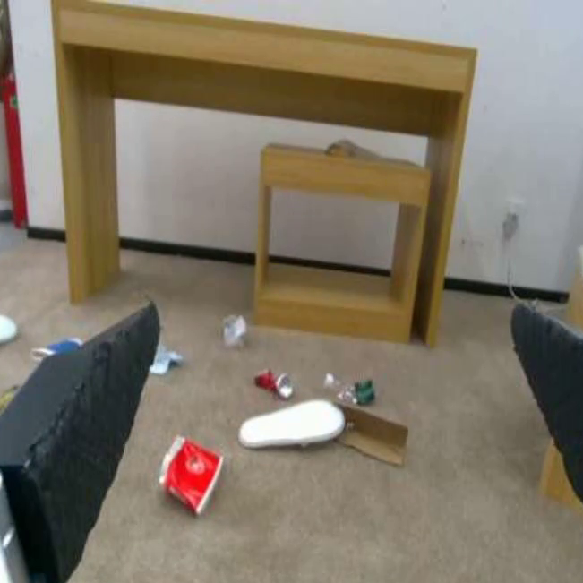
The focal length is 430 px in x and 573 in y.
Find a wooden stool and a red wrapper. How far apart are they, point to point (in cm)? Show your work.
Wooden stool: at (305, 298), depth ≈ 159.2 cm
Red wrapper: at (192, 467), depth ≈ 88.7 cm
Offset in the image plane ≈ 37.6 cm
Depth offset = 159.2 - 88.7 = 70.5 cm
Distance = sqrt(offset in the image plane^2 + depth offset^2) = sqrt(37.6^2 + 70.5^2) = 79.9 cm
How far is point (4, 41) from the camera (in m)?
2.247
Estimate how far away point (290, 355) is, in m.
1.421
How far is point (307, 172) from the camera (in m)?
1.440
